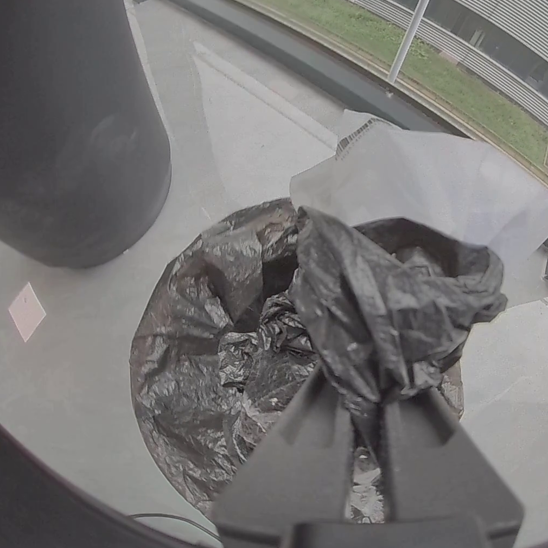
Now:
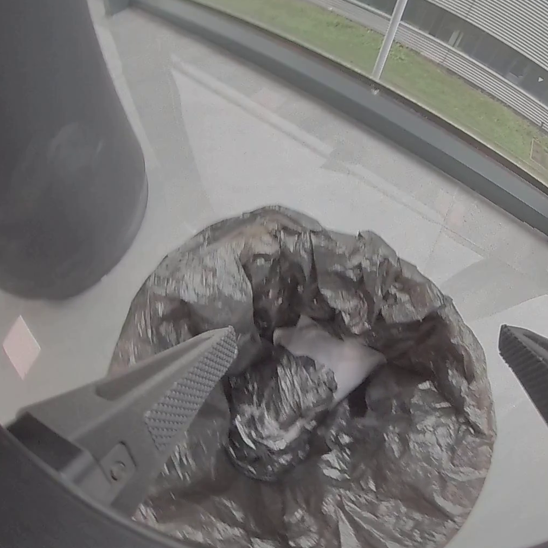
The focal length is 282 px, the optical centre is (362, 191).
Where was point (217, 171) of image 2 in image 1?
[237, 160]
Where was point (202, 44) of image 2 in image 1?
[227, 36]
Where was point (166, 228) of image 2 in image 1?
[187, 209]
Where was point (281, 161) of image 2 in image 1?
[296, 155]
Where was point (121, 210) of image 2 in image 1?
[148, 192]
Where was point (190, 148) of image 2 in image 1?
[213, 137]
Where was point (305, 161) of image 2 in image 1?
[319, 157]
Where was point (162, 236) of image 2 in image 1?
[183, 217]
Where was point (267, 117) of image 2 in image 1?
[286, 112]
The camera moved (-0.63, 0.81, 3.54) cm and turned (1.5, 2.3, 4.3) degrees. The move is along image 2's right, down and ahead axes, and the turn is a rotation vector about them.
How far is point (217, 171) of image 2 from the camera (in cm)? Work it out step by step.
Same point in image 1: (237, 160)
Lens distortion: too large to triangulate
Estimated depth ≈ 45.6 cm
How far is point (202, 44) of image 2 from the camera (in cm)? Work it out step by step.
Same point in image 1: (227, 36)
Lens distortion: too large to triangulate
Estimated depth ≈ 63.2 cm
